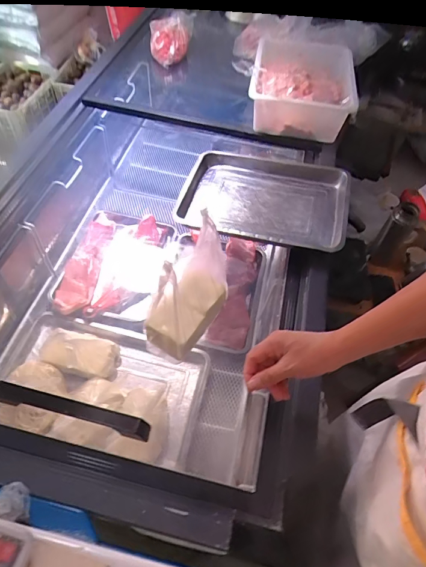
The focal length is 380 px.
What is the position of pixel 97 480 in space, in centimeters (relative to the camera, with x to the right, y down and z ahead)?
(-17.3, 29.5, 56.8)

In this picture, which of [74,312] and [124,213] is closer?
[74,312]

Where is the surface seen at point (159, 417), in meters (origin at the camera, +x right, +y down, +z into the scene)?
(-0.126, 0.317, 0.902)

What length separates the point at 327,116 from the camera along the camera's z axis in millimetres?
1103

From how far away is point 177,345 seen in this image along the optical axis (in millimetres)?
679

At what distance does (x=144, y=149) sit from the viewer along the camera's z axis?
1665mm

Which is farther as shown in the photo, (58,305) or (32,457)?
(58,305)

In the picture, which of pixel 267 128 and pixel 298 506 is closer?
pixel 298 506

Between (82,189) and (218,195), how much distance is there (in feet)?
1.529

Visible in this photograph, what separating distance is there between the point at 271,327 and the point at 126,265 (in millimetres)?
612

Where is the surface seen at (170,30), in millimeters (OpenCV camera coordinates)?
(-153, -912, 1372)

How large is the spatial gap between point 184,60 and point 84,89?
48.5 cm

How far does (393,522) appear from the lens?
0.456 metres

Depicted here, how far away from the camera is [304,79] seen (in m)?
1.145

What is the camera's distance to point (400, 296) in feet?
1.718

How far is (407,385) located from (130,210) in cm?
108.9

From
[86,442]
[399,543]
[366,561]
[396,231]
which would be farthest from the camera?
[396,231]

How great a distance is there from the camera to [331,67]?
1183 millimetres

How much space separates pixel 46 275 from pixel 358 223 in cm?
91.3

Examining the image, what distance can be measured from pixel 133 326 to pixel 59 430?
33.0 cm

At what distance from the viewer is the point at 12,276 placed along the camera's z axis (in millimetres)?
1006

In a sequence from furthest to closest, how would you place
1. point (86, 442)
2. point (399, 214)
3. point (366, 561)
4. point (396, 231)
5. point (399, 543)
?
point (396, 231) → point (399, 214) → point (86, 442) → point (366, 561) → point (399, 543)

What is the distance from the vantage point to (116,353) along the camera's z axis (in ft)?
3.365
